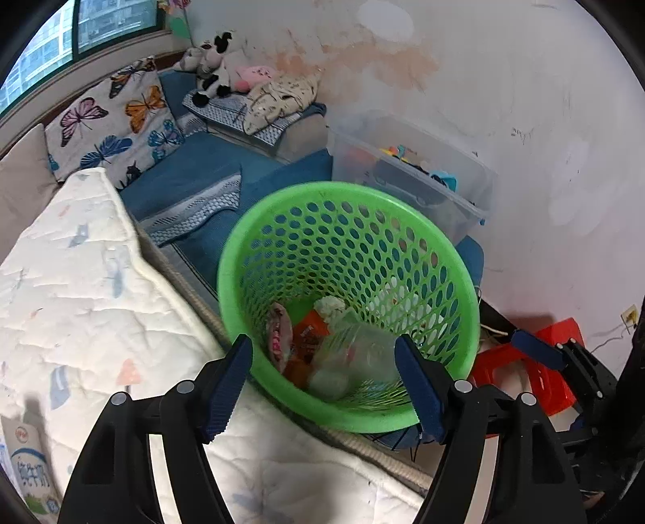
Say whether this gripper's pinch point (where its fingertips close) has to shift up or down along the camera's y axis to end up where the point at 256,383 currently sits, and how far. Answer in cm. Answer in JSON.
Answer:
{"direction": "down", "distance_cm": 4.4}

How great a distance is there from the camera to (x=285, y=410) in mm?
156

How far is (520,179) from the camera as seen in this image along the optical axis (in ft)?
1.752

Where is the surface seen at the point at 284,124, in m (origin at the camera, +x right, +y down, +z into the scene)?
(-0.122, -0.493, 0.707)

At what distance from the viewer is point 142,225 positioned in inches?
23.75

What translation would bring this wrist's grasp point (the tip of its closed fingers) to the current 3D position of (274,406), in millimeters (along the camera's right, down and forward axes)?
(-33, 57, 23)

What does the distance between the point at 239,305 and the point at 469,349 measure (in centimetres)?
21.3

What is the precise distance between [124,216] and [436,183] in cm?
53.8

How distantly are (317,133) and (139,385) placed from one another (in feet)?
3.017

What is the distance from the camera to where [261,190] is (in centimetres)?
71.5

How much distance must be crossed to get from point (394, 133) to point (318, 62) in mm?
406

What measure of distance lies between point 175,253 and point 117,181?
507 mm

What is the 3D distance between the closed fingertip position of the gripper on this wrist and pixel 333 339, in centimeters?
25.9

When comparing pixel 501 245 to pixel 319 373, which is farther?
pixel 501 245

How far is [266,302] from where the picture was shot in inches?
13.93

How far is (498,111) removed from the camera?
45.0cm

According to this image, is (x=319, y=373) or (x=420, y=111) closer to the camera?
(x=319, y=373)

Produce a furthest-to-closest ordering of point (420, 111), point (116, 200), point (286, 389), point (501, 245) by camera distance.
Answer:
1. point (501, 245)
2. point (420, 111)
3. point (116, 200)
4. point (286, 389)

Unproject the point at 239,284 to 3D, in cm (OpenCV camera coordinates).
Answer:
(-6.7, 0.9, 19.6)

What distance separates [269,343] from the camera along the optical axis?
0.338 m

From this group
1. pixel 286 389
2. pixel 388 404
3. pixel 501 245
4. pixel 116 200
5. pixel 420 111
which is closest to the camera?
pixel 286 389

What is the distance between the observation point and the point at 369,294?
0.410 metres

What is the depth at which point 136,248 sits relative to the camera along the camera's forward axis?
192 mm

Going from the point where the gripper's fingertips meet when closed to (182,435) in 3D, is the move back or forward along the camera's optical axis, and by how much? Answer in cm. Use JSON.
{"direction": "back", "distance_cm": 7.9}

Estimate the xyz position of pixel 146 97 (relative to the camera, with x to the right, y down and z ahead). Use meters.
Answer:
(-0.697, -0.706, 0.610)

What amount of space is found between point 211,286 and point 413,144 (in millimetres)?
724

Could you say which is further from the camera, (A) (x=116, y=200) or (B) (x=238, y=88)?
(B) (x=238, y=88)
